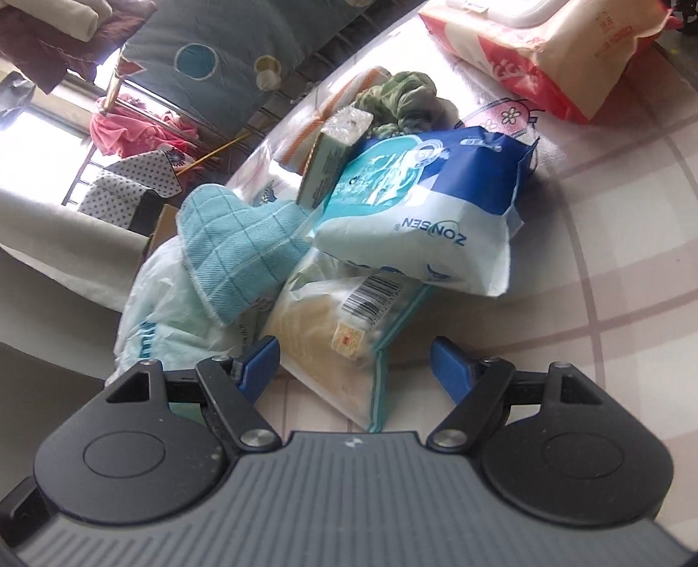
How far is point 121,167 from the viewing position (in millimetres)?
1090

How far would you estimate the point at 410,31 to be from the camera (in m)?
0.294

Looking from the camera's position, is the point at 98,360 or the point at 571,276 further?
the point at 98,360

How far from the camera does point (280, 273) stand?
242 millimetres

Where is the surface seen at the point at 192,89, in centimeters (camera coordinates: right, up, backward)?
(-80.4, 88.6, -130.1)

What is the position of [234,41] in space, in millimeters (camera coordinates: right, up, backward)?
(-526, 992, -1108)

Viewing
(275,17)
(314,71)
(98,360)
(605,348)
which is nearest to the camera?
(605,348)

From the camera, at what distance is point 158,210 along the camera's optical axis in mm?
1171

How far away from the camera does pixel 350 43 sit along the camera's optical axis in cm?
121.2

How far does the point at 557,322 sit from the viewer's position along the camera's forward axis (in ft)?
0.404

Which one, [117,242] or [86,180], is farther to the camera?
[86,180]

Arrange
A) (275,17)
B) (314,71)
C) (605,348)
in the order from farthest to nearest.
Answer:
(314,71) > (275,17) > (605,348)

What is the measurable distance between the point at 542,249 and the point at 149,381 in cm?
16.6

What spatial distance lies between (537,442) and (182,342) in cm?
26.3

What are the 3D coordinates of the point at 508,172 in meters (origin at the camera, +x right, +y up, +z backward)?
(0.068, 0.042, -0.130)

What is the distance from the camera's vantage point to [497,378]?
7.9cm

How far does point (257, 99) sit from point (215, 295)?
59.14 inches

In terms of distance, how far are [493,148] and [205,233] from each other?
0.222m

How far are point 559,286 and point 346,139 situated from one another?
0.505ft

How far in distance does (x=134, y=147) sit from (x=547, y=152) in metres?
1.990

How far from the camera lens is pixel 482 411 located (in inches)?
2.55

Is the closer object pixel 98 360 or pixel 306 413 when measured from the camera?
pixel 306 413

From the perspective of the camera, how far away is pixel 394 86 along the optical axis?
21.5 cm
